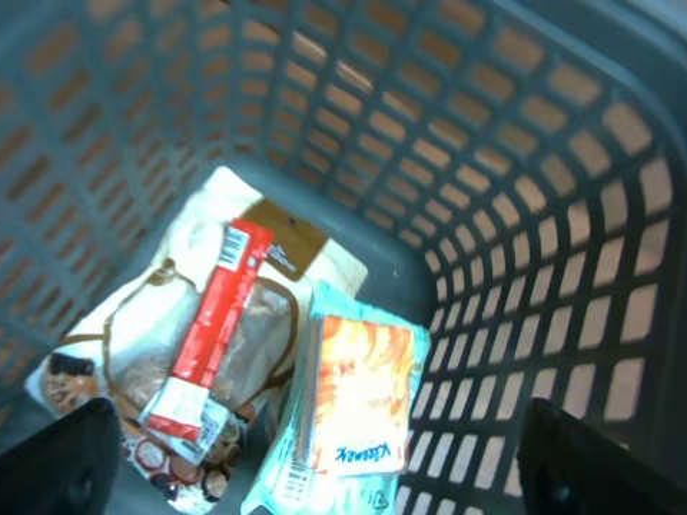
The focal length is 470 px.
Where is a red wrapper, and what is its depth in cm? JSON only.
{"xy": [175, 406], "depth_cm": 29.8}
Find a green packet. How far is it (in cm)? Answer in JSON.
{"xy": [292, 491], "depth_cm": 23.9}
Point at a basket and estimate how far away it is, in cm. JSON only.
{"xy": [515, 142], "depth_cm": 27.9}
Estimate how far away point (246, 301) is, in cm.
34.0
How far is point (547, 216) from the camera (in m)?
0.29
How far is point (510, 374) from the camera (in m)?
0.26
